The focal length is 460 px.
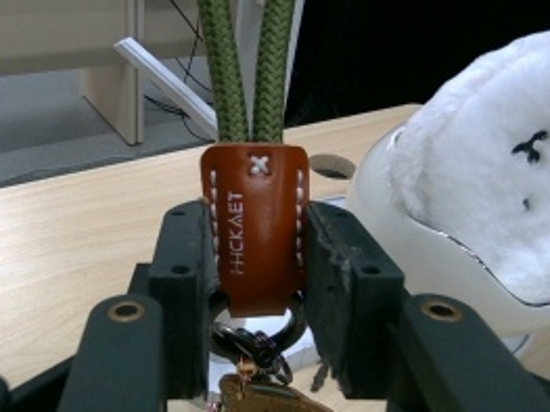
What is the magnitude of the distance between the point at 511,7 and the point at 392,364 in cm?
106.7

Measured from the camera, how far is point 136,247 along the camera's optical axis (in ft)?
1.014

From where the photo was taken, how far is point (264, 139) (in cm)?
11.3

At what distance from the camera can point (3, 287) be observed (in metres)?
0.258

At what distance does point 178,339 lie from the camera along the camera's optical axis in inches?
2.99

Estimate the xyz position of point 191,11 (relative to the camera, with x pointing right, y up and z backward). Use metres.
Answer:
(-0.299, 0.692, -1.589)

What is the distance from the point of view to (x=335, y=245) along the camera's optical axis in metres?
0.089

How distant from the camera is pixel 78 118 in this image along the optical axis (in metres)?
1.853

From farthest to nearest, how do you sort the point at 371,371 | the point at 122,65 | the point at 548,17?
the point at 122,65 > the point at 548,17 > the point at 371,371

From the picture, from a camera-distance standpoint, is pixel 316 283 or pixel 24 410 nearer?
pixel 24 410

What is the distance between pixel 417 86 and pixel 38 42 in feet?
3.604

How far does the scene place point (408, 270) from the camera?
23.3cm

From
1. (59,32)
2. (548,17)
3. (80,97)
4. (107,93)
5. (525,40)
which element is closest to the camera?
(525,40)

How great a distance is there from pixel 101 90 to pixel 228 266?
6.188 feet

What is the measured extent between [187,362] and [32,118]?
2014 mm

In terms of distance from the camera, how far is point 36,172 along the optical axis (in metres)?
1.475

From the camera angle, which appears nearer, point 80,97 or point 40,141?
point 40,141

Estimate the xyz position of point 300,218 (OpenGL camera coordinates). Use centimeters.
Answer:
(0.6, -0.3, -11.2)

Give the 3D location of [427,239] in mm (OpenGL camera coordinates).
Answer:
(71, -16, -223)

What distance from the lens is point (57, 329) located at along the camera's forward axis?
9.51 inches

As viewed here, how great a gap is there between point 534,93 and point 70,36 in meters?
1.452

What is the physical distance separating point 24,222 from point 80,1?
4.174 ft

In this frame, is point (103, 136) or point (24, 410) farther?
point (103, 136)
